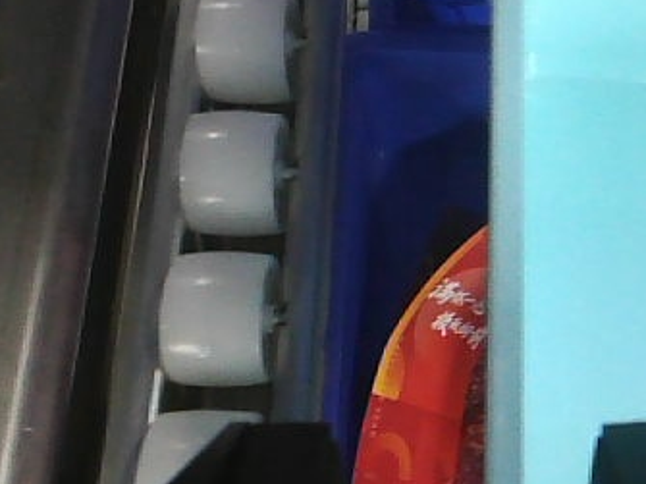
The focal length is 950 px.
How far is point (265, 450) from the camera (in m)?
0.10
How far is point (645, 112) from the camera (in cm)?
24.4
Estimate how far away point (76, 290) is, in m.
0.25
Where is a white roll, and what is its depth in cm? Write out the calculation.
Position in the image: (243, 20)
Opposite edges: (195, 43), (292, 43)
Size in the image = 292 - 195 = 97 px
True size: about 2.8 cm
Depth = focal length * true size / size in the image = 950 * 2.8 / 97 = 27.4 cm
